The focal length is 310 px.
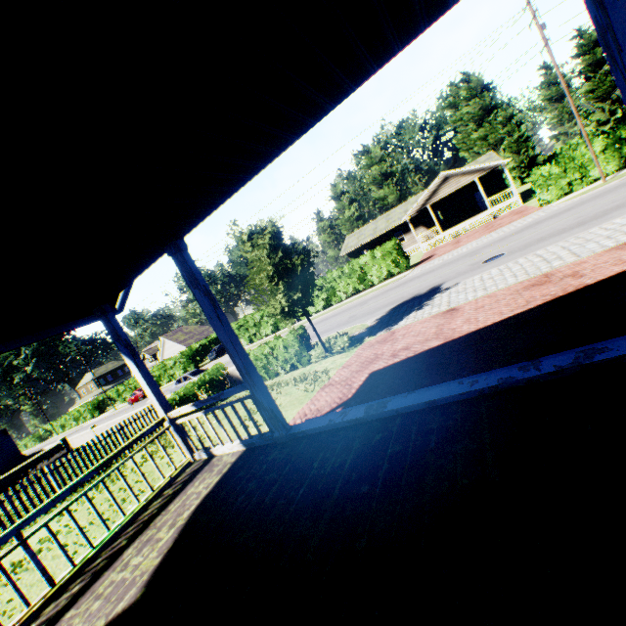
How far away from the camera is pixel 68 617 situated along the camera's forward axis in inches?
140

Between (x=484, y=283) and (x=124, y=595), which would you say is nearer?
(x=124, y=595)

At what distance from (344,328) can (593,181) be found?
2015 centimetres

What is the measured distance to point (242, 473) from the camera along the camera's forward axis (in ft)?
15.3

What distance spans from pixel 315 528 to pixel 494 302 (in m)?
9.25

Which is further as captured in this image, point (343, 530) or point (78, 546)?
point (78, 546)

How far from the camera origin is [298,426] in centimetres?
498

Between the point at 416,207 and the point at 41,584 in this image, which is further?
the point at 416,207

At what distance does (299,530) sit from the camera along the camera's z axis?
2.98 meters

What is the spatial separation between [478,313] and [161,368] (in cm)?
4761

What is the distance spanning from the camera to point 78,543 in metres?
6.70

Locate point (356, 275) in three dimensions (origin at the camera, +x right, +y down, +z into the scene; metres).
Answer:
(4.17, -3.60, 29.95)

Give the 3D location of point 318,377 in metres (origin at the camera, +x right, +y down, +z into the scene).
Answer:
(0.19, 2.30, 11.25)

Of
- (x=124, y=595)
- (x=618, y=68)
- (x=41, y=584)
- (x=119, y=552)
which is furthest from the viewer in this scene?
(x=41, y=584)

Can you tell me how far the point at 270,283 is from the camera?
12562 mm

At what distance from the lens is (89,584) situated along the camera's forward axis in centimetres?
397

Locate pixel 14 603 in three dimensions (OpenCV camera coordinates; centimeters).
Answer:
(-531, 518, 557)

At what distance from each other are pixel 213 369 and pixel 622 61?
18632 mm

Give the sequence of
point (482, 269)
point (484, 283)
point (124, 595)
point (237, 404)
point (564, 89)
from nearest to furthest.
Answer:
point (124, 595) < point (237, 404) < point (484, 283) < point (482, 269) < point (564, 89)

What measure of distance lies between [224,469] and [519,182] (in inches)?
2818

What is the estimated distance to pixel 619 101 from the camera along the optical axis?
48.4 m

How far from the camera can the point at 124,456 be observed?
40.1 feet

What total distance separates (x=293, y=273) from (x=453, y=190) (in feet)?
90.3
